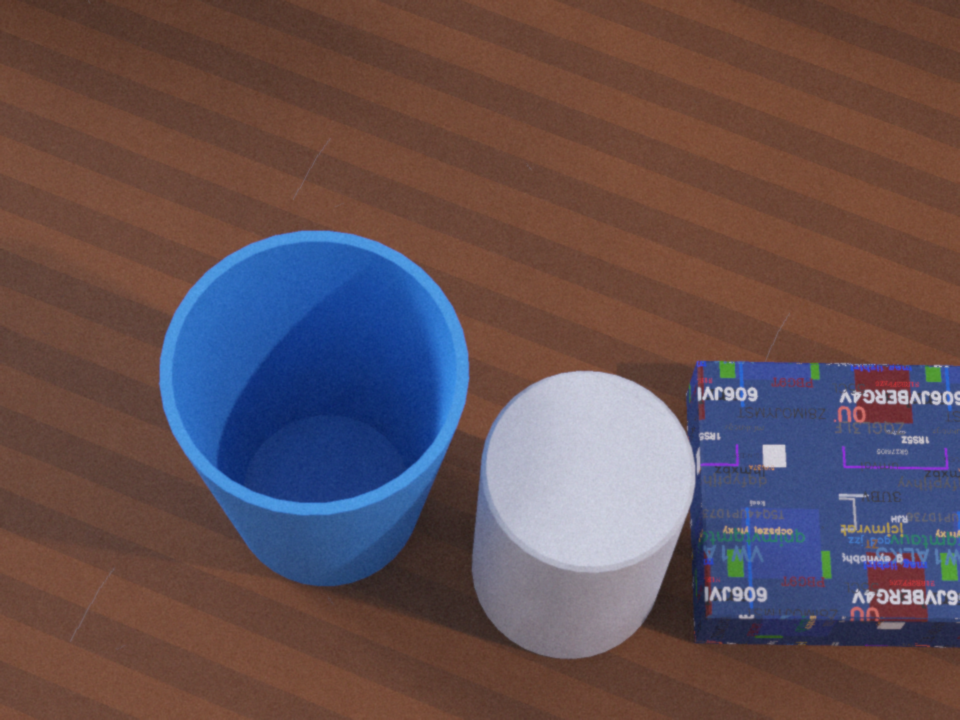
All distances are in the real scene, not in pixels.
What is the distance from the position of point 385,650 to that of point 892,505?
0.148 meters

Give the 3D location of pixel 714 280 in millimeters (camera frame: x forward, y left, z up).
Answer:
(659, -72, 24)

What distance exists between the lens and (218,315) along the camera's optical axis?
0.561m

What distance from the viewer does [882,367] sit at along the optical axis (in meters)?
0.620

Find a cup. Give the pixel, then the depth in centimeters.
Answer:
(316,398), 62.4 centimeters

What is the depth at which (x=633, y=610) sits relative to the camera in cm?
58.3

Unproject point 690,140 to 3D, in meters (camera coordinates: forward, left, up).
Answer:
(0.678, -0.066, 0.069)

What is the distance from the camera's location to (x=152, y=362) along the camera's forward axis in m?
0.642

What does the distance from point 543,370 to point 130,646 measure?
0.478 feet

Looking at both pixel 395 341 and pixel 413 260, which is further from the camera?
pixel 413 260

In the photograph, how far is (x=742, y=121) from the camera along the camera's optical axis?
68.1 centimetres

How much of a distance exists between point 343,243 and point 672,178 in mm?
154

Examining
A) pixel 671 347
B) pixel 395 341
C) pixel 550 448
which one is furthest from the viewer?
pixel 671 347

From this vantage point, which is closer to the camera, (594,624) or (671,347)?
(594,624)

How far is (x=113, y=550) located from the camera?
0.619 metres

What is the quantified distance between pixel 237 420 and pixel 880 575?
18.3 centimetres

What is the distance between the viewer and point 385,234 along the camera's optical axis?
661mm

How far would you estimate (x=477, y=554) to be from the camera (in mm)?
590
